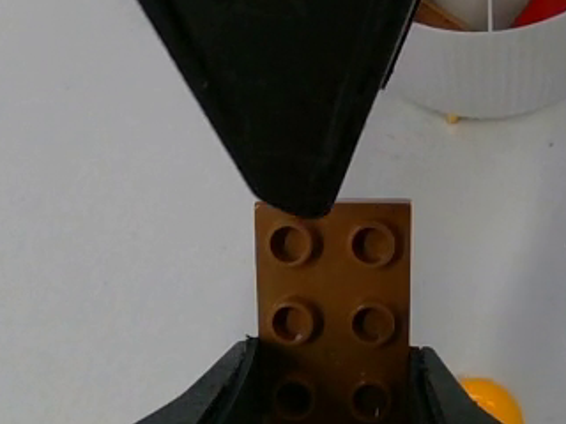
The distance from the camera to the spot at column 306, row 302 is 0.137 m.
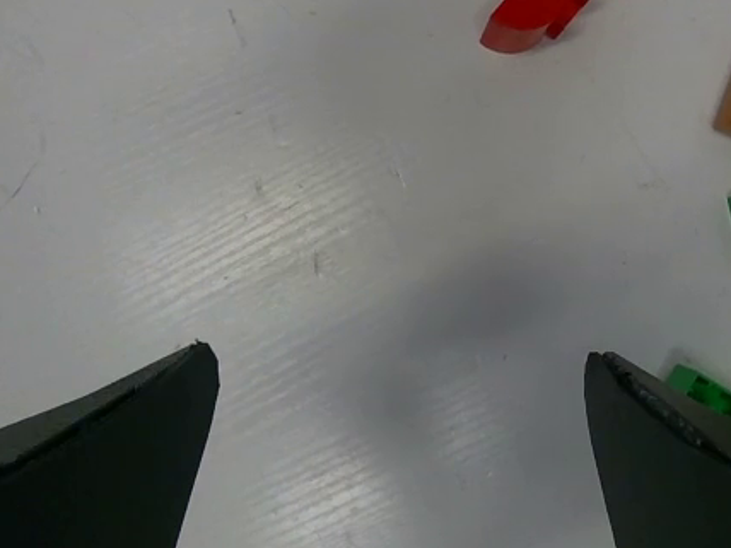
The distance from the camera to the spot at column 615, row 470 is 0.125 m.
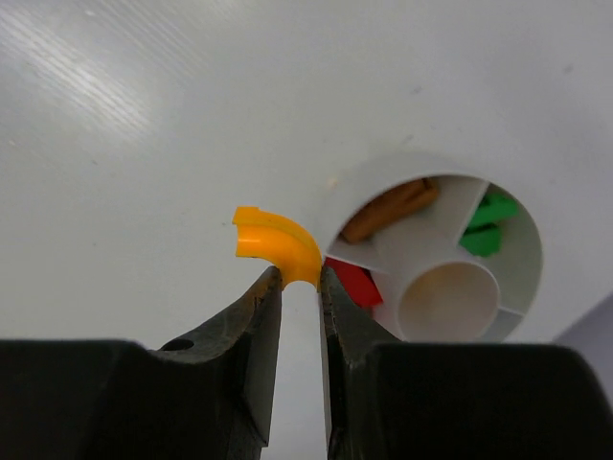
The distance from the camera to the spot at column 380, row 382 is 0.033 m.
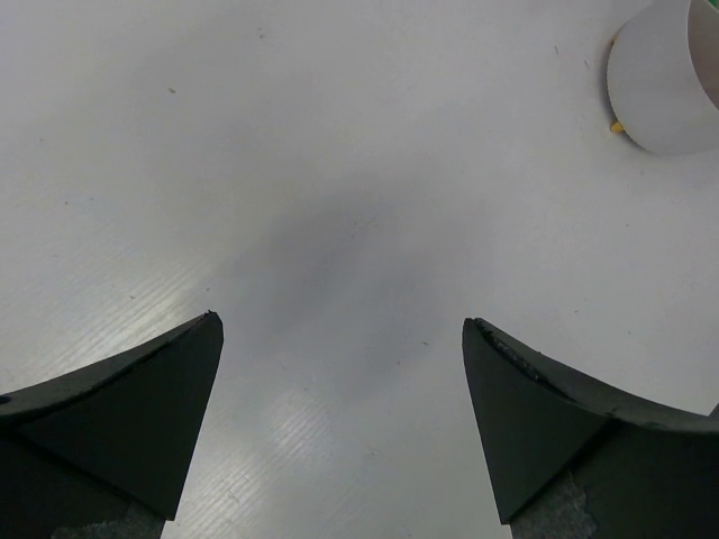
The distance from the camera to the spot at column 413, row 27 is 0.373 m.
